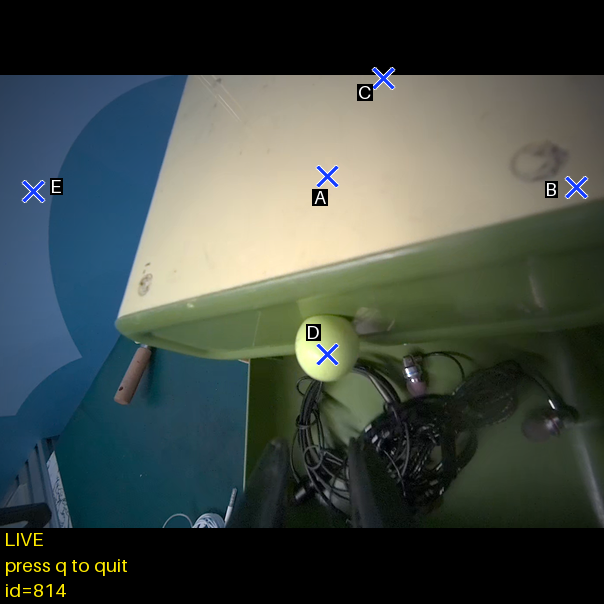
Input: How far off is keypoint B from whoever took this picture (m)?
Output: approximately 0.054 m
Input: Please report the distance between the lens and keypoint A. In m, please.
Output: approximately 0.091 m
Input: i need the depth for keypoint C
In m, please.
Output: approximately 0.093 m
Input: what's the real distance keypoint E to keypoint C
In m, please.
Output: approximately 0.569 m
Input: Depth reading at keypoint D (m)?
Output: approximately 0.100 m
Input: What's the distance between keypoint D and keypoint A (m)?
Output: approximately 0.054 m
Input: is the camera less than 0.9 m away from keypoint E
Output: yep
